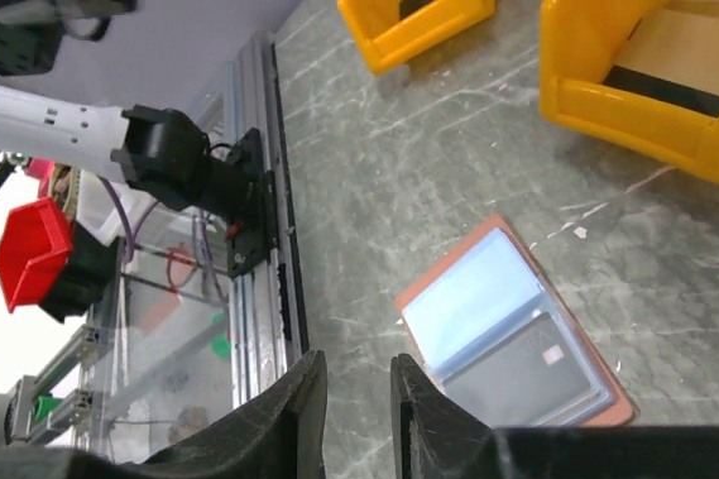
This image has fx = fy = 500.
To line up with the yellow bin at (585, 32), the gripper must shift right.
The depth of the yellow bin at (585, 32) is 11.2 inches.
